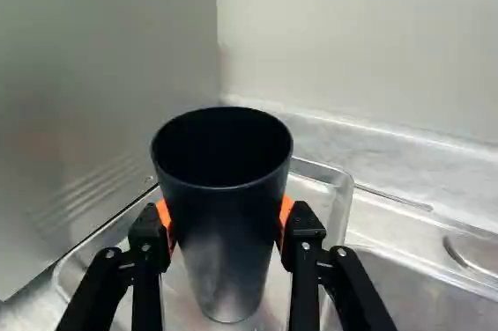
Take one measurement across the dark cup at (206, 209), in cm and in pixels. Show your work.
True size ~ 6.1 cm
Edges: (166, 202), (276, 222)
Apparent size = sqrt((276 - 166)**2 + (222 - 202)**2) = 112 px
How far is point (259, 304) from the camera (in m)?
0.186
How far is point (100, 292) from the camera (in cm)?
9.9
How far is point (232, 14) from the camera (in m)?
0.348
